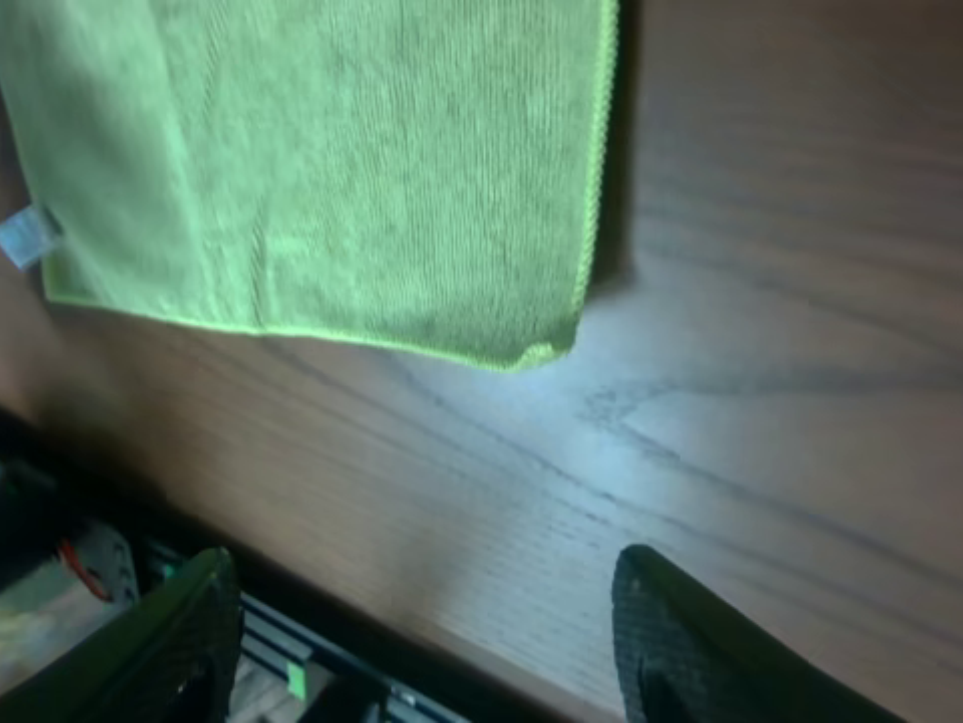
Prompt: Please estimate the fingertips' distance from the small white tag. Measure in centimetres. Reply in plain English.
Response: Looks like 32.4 cm.

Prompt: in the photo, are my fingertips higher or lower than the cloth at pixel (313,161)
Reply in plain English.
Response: In the photo, the fingertips appear lower than the cloth at pixel (313,161).

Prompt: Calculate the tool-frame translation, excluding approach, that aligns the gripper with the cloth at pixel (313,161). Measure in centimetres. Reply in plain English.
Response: Shift 3.9 cm to the left and 3.8 cm up.

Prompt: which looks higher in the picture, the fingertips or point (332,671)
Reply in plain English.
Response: The fingertips are higher in the picture.

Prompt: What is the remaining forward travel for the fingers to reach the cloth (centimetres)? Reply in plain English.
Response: 17.5 cm in the pointing direction.

